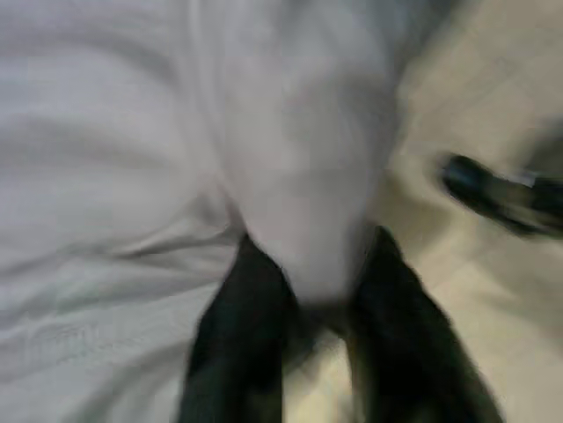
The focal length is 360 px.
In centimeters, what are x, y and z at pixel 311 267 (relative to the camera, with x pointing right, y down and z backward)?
(0.5, 1.0, -6.1)

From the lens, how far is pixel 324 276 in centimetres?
6.1

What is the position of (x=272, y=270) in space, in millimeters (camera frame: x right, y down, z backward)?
(-2, 10, -62)

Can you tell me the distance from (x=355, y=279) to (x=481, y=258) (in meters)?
0.640

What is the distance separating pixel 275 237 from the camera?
62 mm

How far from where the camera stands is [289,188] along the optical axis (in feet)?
0.205

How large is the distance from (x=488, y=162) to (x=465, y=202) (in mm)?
91

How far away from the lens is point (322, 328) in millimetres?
62

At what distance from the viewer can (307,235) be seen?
0.061 metres

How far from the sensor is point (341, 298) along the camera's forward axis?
0.203ft

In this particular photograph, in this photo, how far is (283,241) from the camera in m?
0.062

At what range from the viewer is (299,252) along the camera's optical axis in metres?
0.061

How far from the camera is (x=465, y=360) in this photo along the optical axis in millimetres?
63

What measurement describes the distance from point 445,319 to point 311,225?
0.095 feet

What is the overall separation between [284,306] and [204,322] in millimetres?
13

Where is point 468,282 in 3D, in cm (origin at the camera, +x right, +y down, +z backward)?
(31.6, 12.3, -61.4)
